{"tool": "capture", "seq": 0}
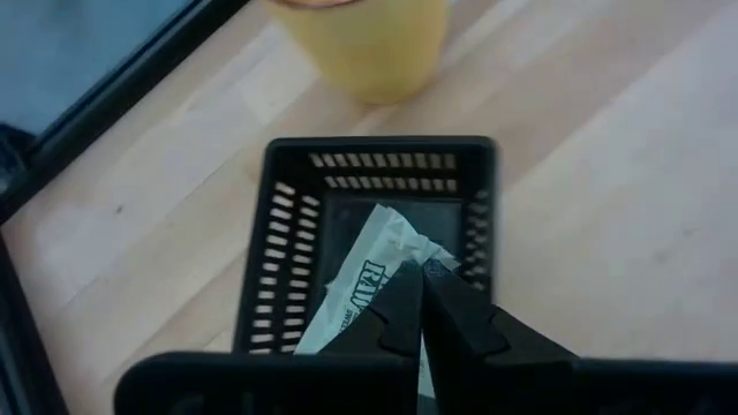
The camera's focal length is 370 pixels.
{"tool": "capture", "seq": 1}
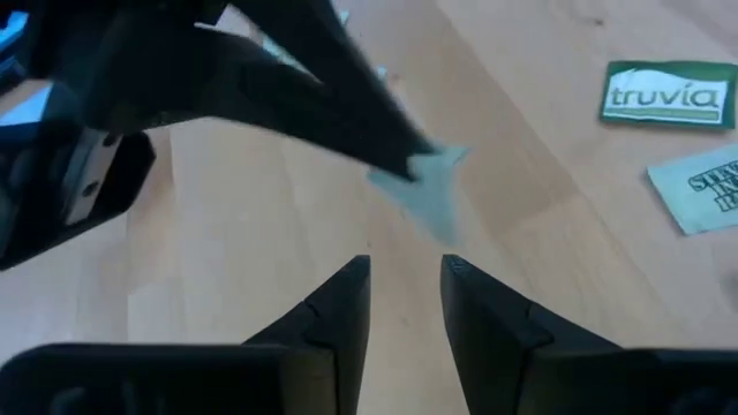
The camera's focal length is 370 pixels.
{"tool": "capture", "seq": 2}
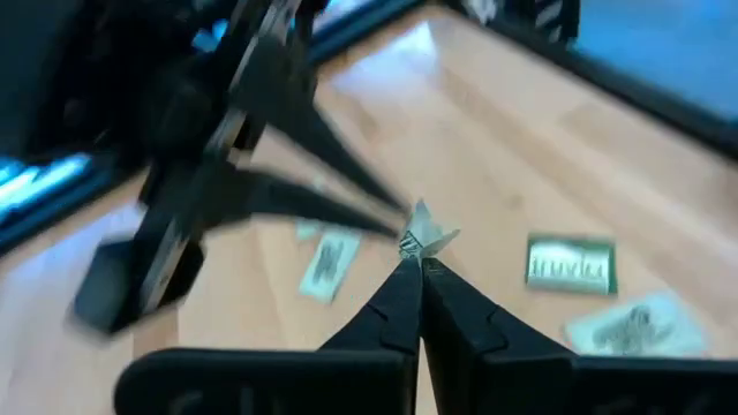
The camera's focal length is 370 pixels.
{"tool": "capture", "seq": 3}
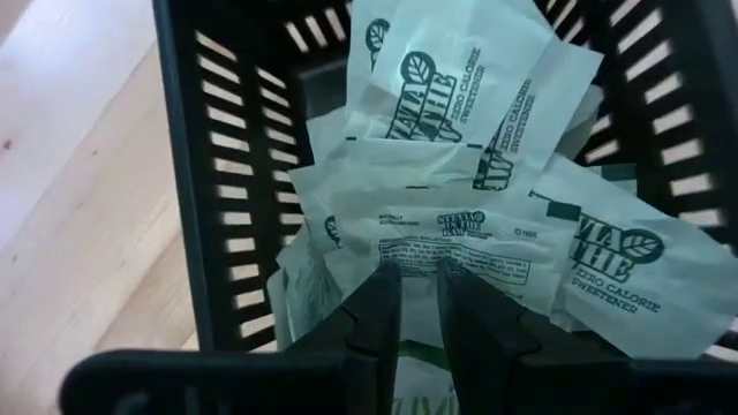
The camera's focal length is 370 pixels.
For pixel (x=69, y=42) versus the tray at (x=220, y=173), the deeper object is pixel (x=69, y=42).
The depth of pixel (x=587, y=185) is 82 mm.
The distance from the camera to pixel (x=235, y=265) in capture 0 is 240 mm.
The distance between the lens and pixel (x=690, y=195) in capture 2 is 247 mm.
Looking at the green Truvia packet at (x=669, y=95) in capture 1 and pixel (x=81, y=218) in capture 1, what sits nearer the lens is pixel (x=81, y=218) in capture 1.
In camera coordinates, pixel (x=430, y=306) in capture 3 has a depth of 100 mm.
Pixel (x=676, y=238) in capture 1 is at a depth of 158 mm.
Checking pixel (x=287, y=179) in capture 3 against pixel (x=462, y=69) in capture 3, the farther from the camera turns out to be pixel (x=287, y=179) in capture 3.
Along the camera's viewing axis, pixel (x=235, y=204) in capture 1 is 261 mm out.
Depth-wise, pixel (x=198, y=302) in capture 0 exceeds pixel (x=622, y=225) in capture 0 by 49 mm.
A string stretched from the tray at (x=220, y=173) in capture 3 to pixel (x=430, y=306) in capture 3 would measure 65 mm.
